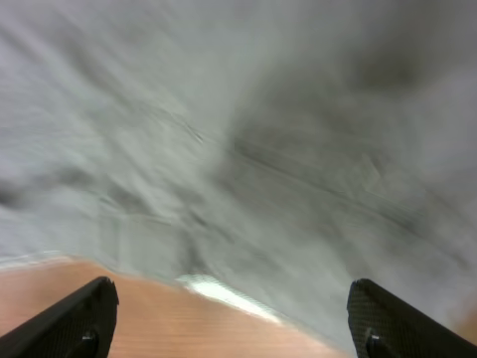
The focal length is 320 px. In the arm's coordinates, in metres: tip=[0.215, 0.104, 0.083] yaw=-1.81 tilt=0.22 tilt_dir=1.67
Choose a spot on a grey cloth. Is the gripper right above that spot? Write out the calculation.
Grey cloth: pixel (288, 147)
Going straight down, the gripper lands at: (268, 161)
Error right in the picture ≈ 0.010 m
Error up in the picture ≈ 0.009 m
Picture right, in the arm's axes = (cos(yaw), sin(yaw)) = (cos(-1.81), sin(-1.81)) = (-0.237, -0.972)
Picture up, in the arm's axes = (-sin(yaw), cos(yaw)) = (0.972, -0.237)
Move = error right × picture right + error up × picture up = 0.010 × (-0.237, -0.972) + 0.009 × (0.972, -0.237) = (0.006, -0.012) m
New position = tip + move = (0.215, 0.104) + (0.006, -0.012) = (0.221, 0.092) m
Length of the move = √(0.006² + (-0.012)²) = 0.013 m
Lined up (within 0.02 m)? 0.013 < 0.02, so yes
